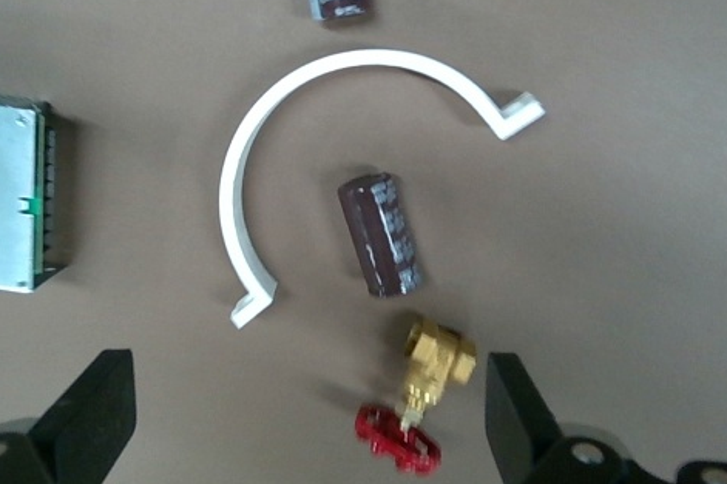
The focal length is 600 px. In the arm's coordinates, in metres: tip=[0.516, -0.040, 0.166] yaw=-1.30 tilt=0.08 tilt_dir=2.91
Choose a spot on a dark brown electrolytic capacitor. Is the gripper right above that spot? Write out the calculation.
Dark brown electrolytic capacitor: pixel (368, 198)
Going straight down, the gripper lands at: (341, 221)
Error right in the picture: about 0.016 m
Error up in the picture: about 0.019 m
Picture right, in the arm's axes = (cos(yaw), sin(yaw)) = (cos(-1.30), sin(-1.30)) = (0.267, -0.964)
Picture up, in the arm's axes = (-sin(yaw), cos(yaw)) = (0.964, 0.267)
Move = error right * picture right + error up * picture up = 0.016 * (0.267, -0.964) + 0.019 * (0.964, 0.267) = (0.023, -0.010) m
Goal = tip + move = (0.516, -0.040) + (0.023, -0.010) = (0.539, -0.050) m
Length of the move = sqrt(0.023^2 + (-0.010)^2) = 0.025 m
Lined up (within 0.02 m)? 0.025 >= 0.02, so no
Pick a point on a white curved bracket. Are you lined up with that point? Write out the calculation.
White curved bracket: pixel (508, 121)
Going straight down, the gripper lands at: (341, 221)
Error right in the picture: about 0.085 m
Error up in the picture: about 0.057 m
Picture right, in the arm's axes = (cos(yaw), sin(yaw)) = (cos(-1.30), sin(-1.30)) = (0.267, -0.964)
Picture up, in the arm's axes = (-sin(yaw), cos(yaw)) = (0.964, 0.267)
Move = error right * picture right + error up * picture up = 0.085 * (0.267, -0.964) + 0.057 * (0.964, 0.267) = (0.078, -0.067) m
Goal = tip + move = (0.516, -0.040) + (0.078, -0.067) = (0.594, -0.107) m
Length of the move = sqrt(0.078^2 + (-0.067)^2) = 0.103 m
Lined up (within 0.02 m)? 0.103 >= 0.02, so no
